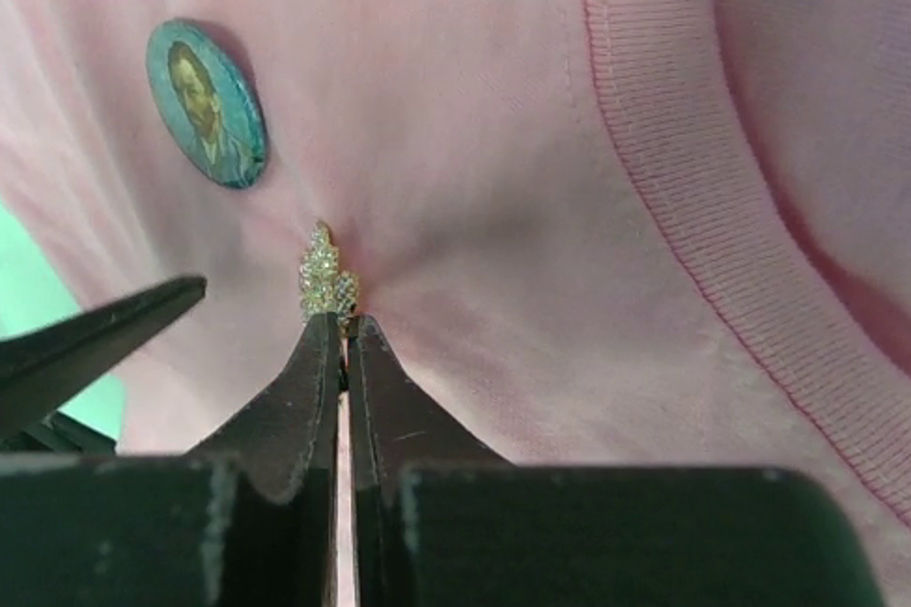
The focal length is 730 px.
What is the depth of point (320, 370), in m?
0.110
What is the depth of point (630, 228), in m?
0.111
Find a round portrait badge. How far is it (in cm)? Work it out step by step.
Position in the image: (206, 99)
Edges: (161, 24), (252, 183)
Apparent size = sqrt((252 - 161)**2 + (183 - 24)**2) = 183 px
True size ~ 4.4 cm
Distance from the camera = focal length * true size / apparent size = 730 * 4.4 / 183 = 17.6 cm
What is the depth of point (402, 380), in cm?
10.7
